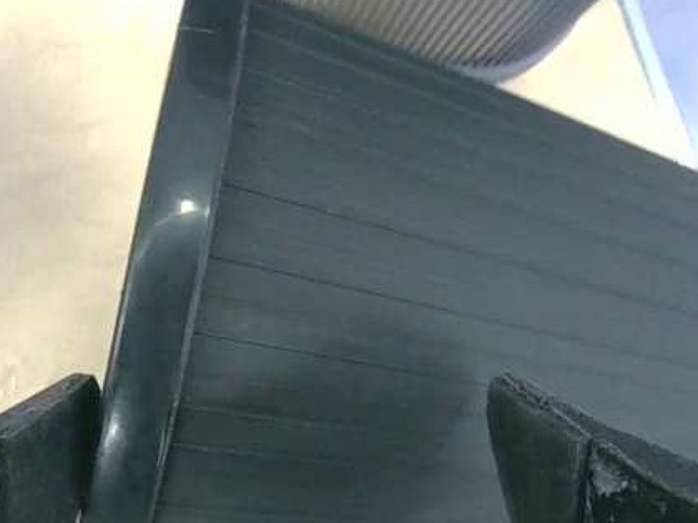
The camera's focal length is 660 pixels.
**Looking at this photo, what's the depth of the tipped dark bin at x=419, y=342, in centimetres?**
About 17.6 centimetres

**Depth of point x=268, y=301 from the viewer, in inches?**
About 6.3 inches

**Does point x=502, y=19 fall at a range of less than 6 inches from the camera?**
No

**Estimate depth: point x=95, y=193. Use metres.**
About 0.350 metres

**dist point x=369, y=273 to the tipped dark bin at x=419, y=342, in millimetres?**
About 23 millimetres

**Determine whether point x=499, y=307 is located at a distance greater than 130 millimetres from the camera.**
Yes

